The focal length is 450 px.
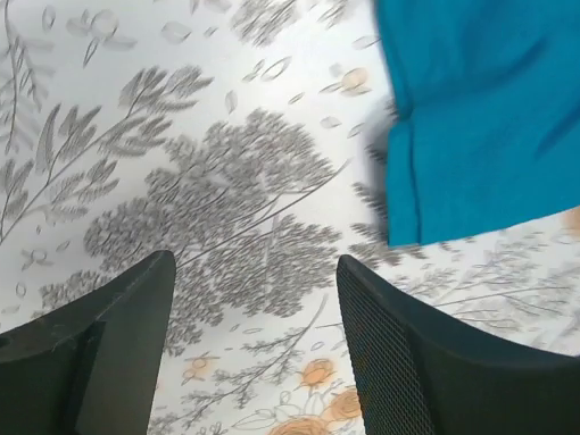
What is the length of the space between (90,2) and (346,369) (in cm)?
22.0

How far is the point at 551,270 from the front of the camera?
0.259 meters

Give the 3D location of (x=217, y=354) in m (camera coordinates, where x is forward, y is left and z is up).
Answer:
(0.229, 0.037, -0.071)

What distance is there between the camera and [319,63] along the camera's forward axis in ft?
0.558

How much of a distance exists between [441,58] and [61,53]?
0.140 m

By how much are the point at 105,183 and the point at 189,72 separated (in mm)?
55

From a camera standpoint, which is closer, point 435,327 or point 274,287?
point 435,327

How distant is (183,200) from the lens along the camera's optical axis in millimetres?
183

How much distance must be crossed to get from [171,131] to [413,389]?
0.128 m

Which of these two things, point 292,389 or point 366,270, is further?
point 292,389

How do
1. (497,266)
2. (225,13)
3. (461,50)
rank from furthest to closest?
1. (497,266)
2. (461,50)
3. (225,13)

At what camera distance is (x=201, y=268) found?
20.2 cm

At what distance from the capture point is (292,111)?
0.177 metres

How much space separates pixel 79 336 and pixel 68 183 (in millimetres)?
110

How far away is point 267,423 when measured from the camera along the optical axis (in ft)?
0.869

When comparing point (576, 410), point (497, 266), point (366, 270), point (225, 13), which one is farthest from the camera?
point (497, 266)

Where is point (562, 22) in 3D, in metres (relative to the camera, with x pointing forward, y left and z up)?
(0.181, -0.107, 0.077)

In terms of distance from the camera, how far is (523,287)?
0.261 metres

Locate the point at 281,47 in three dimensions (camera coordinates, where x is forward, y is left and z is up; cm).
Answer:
(16.4, 0.3, 6.3)

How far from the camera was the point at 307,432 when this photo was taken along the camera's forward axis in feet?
0.912

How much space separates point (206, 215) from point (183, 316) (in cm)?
5.6

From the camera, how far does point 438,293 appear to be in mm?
246

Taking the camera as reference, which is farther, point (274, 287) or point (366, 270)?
point (274, 287)
